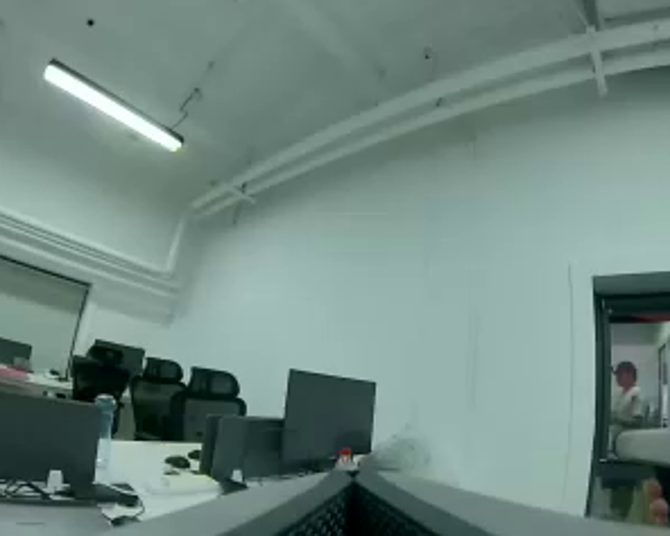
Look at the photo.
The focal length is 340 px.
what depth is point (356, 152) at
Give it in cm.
288.8
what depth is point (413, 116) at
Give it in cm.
216.5
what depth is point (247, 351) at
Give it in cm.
283.0
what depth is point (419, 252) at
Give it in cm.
209.2
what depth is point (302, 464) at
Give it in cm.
133.0
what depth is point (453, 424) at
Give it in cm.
154.7
